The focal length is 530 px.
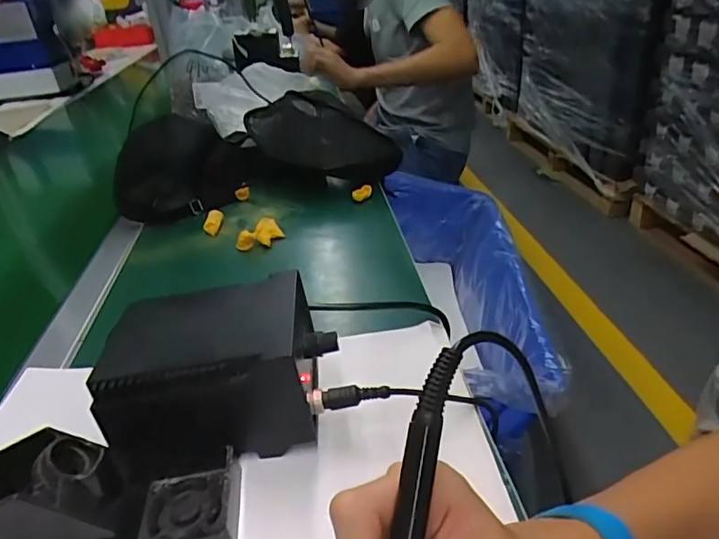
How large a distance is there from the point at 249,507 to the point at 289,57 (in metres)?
1.292

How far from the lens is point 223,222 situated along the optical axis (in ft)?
2.319

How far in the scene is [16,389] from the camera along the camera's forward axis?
453 mm

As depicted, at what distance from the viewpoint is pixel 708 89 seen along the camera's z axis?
1272 millimetres

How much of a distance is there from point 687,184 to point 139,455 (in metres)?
1.635

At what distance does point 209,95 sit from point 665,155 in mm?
1254

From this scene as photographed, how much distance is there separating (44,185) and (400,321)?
1511mm

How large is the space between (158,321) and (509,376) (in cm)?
56.3

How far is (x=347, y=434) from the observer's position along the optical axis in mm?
394

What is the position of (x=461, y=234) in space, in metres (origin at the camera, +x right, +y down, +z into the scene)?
(0.233, -0.080, 1.213)

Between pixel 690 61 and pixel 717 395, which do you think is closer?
pixel 717 395

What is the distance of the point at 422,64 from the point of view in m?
1.128

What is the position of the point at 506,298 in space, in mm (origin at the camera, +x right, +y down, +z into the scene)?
(279, 56, 1005)

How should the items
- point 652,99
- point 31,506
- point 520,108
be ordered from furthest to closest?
point 520,108 → point 652,99 → point 31,506

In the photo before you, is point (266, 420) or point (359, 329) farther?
point (359, 329)

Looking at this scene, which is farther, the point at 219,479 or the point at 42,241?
the point at 42,241

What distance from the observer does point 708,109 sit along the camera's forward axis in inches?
51.03

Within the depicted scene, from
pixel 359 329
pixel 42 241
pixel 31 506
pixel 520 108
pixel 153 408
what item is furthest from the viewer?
pixel 520 108

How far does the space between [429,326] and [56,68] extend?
1.558m

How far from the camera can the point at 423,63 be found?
3.693 ft

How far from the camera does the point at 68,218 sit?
1.679 meters

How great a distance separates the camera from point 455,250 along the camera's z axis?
1250mm

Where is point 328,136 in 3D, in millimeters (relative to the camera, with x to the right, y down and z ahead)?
(-50, -215, 856)
